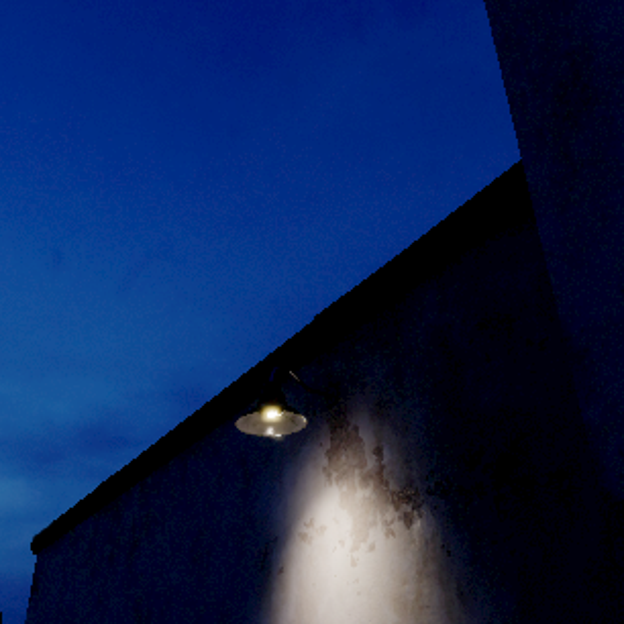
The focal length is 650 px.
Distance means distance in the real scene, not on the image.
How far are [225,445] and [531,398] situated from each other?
3.52 meters

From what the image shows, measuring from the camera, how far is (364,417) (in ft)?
14.3

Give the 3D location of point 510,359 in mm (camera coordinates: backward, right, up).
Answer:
(-3363, 1075, -260)

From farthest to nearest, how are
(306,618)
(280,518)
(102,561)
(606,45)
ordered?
1. (102,561)
2. (280,518)
3. (306,618)
4. (606,45)

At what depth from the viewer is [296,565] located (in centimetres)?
458

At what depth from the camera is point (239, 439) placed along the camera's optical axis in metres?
5.85

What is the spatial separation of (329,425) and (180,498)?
2574 mm

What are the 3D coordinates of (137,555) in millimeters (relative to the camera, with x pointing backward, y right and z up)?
(-7159, -1774, -2581)

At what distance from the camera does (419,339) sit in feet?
13.4

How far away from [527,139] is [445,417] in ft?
8.25

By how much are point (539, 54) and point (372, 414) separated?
3.13m

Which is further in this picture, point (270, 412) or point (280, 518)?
point (280, 518)

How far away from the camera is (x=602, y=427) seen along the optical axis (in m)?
1.04

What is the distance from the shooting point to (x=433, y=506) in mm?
3575

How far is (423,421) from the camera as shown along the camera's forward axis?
151 inches

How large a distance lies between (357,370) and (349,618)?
1591 mm

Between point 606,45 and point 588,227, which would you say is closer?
point 588,227

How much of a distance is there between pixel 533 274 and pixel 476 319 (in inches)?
17.7

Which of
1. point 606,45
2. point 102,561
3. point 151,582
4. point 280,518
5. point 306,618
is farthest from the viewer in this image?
point 102,561

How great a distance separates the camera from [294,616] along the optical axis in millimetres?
4438

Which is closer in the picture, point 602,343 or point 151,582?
point 602,343

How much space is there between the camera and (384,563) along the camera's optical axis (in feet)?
12.5

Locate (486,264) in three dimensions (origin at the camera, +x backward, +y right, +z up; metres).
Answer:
(-3.72, 1.04, 0.28)
